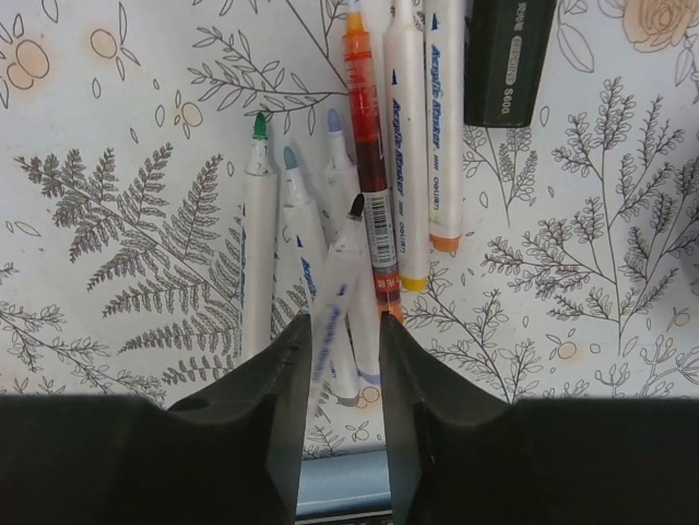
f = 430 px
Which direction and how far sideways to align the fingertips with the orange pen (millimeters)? right: 4
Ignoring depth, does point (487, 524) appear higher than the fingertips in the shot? no
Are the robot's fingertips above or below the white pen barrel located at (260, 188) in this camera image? below
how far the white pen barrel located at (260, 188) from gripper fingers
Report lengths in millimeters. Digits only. 59
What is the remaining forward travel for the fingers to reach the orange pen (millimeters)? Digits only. 62
